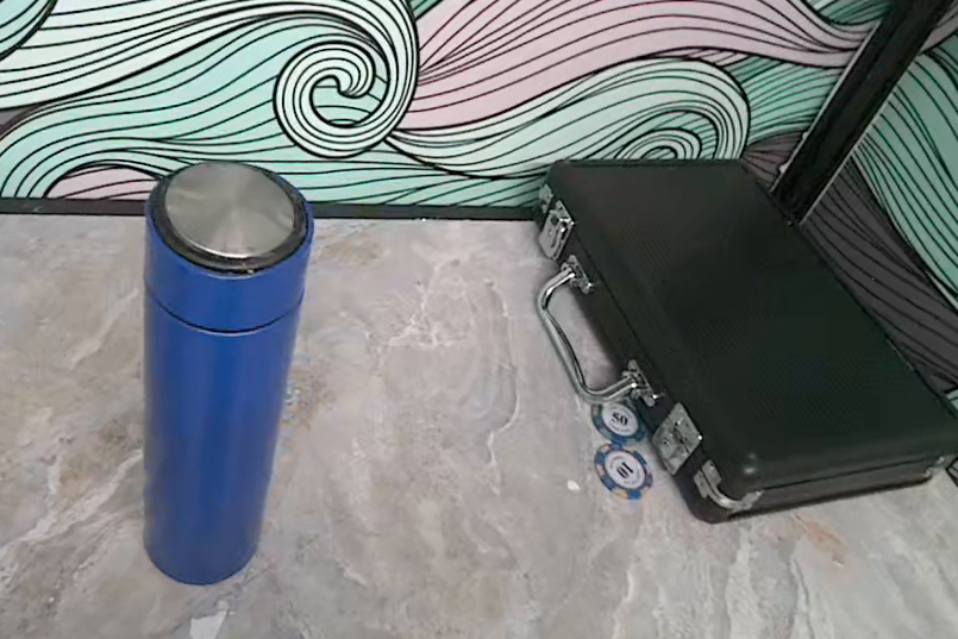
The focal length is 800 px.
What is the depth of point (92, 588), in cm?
42.4
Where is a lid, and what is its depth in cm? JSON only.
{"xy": [230, 213], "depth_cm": 30.6}
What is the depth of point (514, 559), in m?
0.488
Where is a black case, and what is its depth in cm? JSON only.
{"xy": [784, 406], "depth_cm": 53.4}
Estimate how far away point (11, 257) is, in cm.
56.7
